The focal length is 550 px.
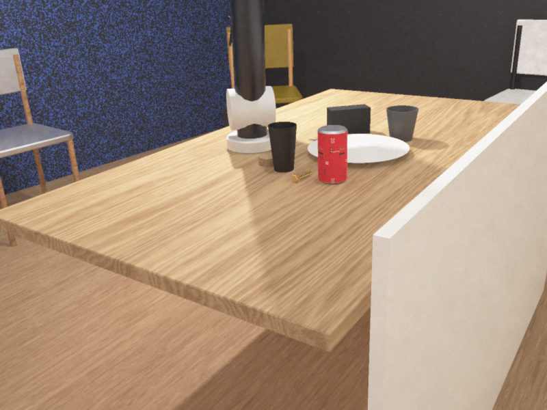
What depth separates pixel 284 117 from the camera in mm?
1855

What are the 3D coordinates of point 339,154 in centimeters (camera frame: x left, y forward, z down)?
(-14.5, 121.0, -11.0)

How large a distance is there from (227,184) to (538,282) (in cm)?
122.4

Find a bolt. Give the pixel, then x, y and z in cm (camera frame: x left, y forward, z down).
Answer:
(300, 175), at (-6.2, 126.3, -6.7)

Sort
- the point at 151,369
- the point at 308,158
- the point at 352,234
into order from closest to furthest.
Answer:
the point at 352,234
the point at 308,158
the point at 151,369

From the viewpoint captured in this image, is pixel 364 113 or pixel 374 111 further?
pixel 374 111

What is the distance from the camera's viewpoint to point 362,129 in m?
1.612

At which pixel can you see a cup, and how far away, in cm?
(402,121), 149.4 cm

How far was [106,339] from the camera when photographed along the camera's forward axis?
6.226ft

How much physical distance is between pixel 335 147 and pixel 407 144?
1.084 ft

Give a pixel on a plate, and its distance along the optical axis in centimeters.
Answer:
(369,148), 146.7 centimeters

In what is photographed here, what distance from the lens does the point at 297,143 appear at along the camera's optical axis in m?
1.552

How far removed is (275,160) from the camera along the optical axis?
1.322 m

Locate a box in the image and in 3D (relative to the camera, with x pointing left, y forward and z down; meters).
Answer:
[351, 117], at (-0.224, 1.592, -0.252)

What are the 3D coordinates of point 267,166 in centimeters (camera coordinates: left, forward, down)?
(1.4, 137.1, -9.6)

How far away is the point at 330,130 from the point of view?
1.198 m

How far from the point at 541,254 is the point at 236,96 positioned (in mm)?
1127

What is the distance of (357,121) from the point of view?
62.96 inches

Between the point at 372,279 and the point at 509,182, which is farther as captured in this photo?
the point at 509,182

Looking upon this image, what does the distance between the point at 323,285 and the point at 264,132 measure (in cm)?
75.0

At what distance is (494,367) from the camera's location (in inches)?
55.78
